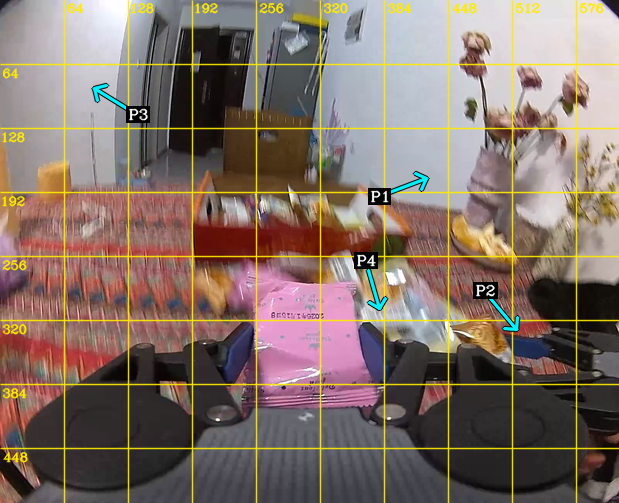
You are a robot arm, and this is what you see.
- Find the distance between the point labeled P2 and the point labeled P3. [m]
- 3.16 metres.
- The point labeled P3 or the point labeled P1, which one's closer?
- The point labeled P1.
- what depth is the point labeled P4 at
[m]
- 0.34 metres.
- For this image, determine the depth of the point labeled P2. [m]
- 0.37 metres.
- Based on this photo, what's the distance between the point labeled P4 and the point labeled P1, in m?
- 1.06 metres.
